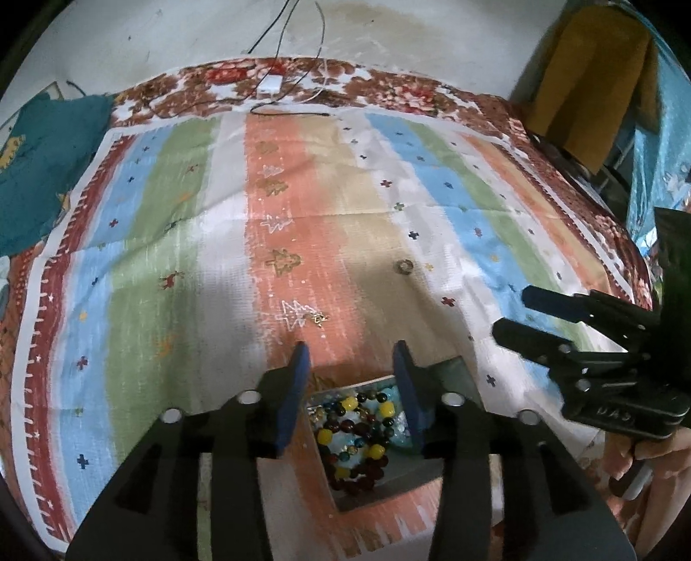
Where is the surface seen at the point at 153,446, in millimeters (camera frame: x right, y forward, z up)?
(-56, 49, -46)

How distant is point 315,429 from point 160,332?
0.606ft

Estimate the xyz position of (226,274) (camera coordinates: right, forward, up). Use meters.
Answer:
(-0.141, 0.279, 0.012)

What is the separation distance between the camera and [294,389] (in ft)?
0.294

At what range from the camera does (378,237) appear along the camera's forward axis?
0.360 m

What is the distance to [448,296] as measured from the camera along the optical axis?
328 mm

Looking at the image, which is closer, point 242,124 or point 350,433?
point 350,433

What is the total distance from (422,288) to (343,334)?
120mm

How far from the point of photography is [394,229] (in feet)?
1.235

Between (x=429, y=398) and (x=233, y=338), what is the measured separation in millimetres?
218

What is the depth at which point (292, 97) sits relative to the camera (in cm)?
59.8

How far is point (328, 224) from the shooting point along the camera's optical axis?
1.164 ft

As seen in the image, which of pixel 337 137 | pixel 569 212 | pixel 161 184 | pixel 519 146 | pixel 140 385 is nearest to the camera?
pixel 140 385

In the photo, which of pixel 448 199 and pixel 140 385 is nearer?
pixel 140 385

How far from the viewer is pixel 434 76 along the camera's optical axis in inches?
32.97

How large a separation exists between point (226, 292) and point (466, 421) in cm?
26.6

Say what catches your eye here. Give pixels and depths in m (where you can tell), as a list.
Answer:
- tray [449, 373]: 0.201 m
- bracelets [359, 425]
- bed [182, 242]: 0.282 m
- ring [405, 266]

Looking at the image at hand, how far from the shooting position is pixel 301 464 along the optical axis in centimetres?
18.9
